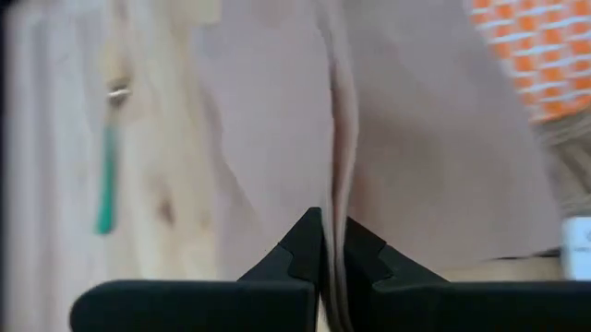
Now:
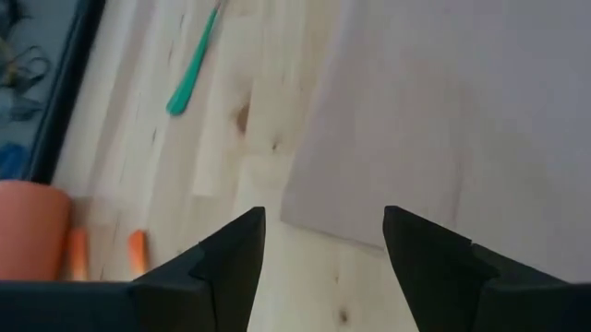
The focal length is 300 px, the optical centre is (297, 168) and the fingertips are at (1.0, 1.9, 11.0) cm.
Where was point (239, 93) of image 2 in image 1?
[156, 191]
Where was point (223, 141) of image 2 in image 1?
[158, 239]
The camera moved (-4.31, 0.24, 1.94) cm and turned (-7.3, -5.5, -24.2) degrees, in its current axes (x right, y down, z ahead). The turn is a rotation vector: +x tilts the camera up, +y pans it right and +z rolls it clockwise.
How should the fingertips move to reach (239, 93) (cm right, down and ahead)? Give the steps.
Same point in image 1: (156, 191)
Lens distortion: small
Corrected for the turn = (156, 191) rotated by (7.3, 5.5, 24.2) degrees = (198, 101)
Parallax in x = 198 - 239 = -41 px
Pixels from centre = 198 - 297 = -99 px
Depth = (focal length * move right - pixels from centre * move ahead) / parallax = (300 * (-4.31) - (-99) * 1.94) / (-41) = (-1293 - (-192.06)) / (-41) = -1100.94 / (-41) = 26.9 cm
Right of the camera = (x - centre x) * depth / focal length = (239 - 297) * 26.9 / 300 = -5.2 cm
Down from the camera = (y - centre y) * depth / focal length = (93 - 168) * 26.9 / 300 = -6.7 cm
From the fingertips = (right, down, depth) - fingertips = (-5.2, -6.7, 26.9) - (1.0, 1.9, 11.0) = (-6.2, -8.6, 15.9) cm
Between the fingers? no
